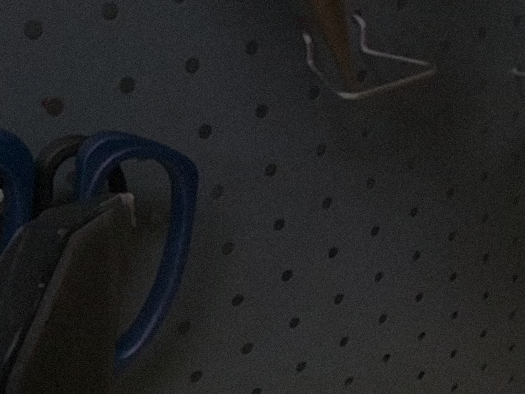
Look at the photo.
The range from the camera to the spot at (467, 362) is 37.4 centimeters.
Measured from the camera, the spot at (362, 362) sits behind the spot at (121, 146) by 14.0 centimeters.
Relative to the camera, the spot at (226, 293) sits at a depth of 26.7 centimeters.
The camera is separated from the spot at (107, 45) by 21.1 centimeters.
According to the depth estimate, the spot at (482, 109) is 31.3 centimeters from the camera.
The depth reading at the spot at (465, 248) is 34.0 centimeters.
